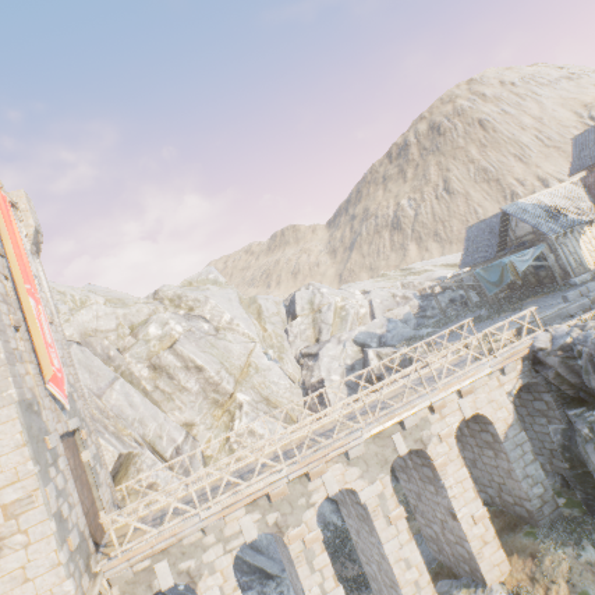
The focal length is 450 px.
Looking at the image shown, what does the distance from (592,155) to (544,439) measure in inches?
1031

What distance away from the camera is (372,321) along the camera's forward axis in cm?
3824

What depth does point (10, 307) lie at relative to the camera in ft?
45.0

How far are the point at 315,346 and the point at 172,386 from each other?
1211cm

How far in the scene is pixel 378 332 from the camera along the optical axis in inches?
1453

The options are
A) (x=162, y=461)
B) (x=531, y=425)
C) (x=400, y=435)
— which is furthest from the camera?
(x=162, y=461)

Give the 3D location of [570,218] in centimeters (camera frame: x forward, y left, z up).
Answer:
(3013, -1822, 543)

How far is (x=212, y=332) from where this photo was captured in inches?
1366

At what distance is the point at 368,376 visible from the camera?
31835 millimetres

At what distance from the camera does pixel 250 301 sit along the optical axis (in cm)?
4239

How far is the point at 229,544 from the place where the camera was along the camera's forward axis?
590 inches

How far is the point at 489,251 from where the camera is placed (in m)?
35.2

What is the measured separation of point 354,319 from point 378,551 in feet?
77.4

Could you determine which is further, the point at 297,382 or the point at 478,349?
the point at 297,382

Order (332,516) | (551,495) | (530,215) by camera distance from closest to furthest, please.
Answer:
(551,495), (332,516), (530,215)

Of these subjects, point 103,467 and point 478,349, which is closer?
point 103,467

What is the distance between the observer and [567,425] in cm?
1895

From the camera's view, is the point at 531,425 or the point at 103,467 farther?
the point at 531,425

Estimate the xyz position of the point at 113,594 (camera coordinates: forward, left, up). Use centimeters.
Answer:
(1391, 546, -867)

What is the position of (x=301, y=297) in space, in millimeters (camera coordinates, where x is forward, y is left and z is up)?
(42087, -328, 160)

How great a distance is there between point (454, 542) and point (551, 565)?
3.18m

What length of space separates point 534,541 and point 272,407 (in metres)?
18.5

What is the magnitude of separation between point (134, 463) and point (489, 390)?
1727 cm
